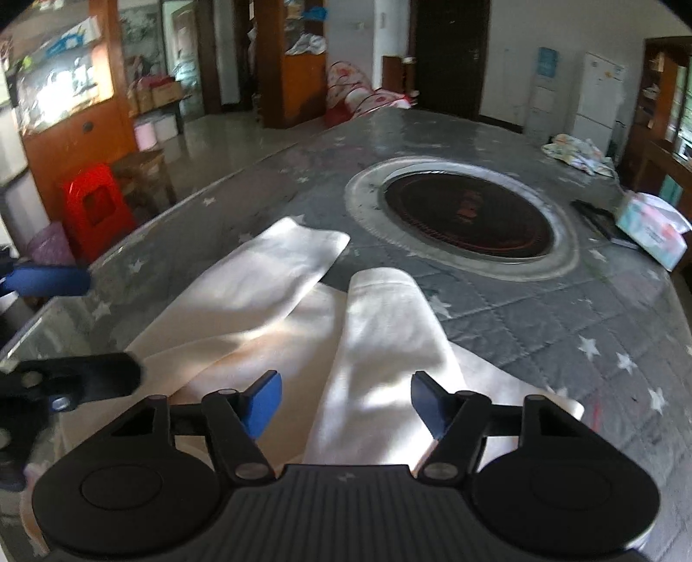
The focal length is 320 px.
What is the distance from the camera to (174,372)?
0.544 feet

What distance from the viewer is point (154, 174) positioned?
1.538 metres

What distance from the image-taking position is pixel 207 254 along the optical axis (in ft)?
0.976

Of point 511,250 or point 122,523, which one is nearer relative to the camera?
point 122,523

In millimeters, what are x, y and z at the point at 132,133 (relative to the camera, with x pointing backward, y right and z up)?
(-1514, -1363, 1055)

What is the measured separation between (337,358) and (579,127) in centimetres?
395.9

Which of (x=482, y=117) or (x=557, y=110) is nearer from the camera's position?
(x=557, y=110)

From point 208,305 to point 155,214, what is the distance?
1.832 m

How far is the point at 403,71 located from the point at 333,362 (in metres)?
3.993

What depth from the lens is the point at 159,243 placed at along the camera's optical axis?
0.315 m

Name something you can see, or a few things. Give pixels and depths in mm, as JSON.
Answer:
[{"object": "red stool", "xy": [95, 208], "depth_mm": 1243}]

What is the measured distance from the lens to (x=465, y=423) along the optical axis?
73 mm

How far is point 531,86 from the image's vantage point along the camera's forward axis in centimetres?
276.8

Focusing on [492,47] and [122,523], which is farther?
[492,47]

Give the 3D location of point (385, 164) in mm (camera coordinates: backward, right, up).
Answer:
(-469, 61, 211)

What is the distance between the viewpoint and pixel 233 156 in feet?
7.959

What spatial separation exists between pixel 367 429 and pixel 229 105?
4831 millimetres

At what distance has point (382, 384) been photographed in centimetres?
17.7
